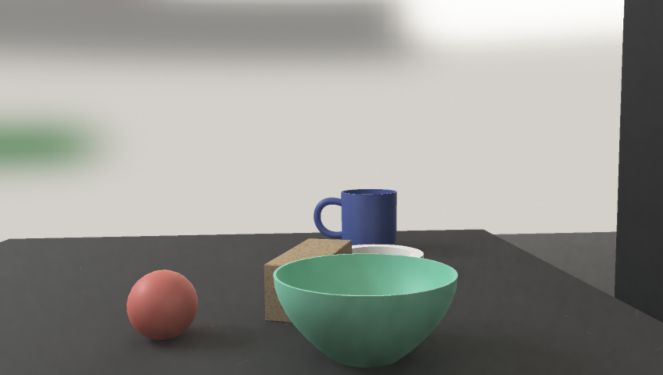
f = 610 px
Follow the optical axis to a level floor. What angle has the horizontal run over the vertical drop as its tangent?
85 deg.
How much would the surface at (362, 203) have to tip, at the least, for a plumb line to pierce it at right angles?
90 deg.
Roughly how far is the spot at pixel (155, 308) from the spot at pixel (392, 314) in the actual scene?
18 centimeters.
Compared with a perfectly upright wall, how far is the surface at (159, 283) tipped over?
51 deg.
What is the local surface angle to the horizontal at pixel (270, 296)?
90 deg.
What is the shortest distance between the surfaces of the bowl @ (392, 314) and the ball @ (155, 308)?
7 centimeters.
